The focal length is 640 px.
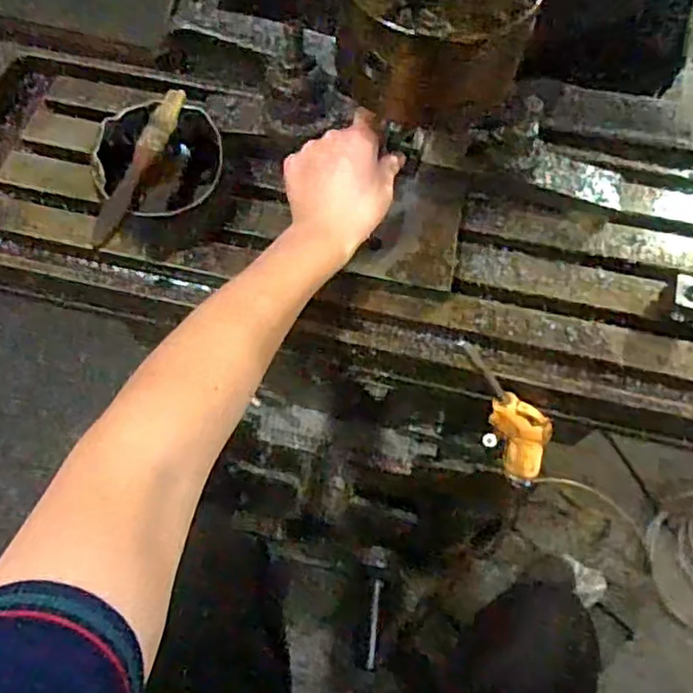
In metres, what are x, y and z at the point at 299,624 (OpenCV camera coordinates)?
(-0.048, 0.271, 0.660)

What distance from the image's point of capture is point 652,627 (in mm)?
1246

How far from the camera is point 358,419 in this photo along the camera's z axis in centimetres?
63.4

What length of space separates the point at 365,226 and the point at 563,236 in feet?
0.617

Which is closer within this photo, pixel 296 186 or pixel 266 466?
pixel 296 186

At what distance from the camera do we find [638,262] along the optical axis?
539mm

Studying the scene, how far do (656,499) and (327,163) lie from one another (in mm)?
1181

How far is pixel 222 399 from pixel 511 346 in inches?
10.28

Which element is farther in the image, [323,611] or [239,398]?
[323,611]

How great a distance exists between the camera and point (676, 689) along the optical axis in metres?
1.225

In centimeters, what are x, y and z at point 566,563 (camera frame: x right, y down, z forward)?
(34.0, 33.4, 105.9)

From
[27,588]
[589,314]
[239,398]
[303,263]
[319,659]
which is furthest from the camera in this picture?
[319,659]

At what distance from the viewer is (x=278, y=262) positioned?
0.407 m

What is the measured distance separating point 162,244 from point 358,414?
9.88 inches

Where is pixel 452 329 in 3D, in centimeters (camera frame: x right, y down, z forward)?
(8.1, -1.5, 50.8)

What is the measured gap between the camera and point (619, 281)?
530 millimetres

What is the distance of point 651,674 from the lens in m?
1.228

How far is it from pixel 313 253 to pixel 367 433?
0.869ft

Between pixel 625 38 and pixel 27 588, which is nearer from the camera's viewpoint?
pixel 27 588

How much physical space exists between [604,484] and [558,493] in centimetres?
26.2

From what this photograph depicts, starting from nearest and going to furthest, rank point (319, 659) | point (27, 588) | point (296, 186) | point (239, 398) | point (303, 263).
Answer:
point (27, 588)
point (239, 398)
point (303, 263)
point (296, 186)
point (319, 659)

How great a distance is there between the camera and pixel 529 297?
20.44 inches

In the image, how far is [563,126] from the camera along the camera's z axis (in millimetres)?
584
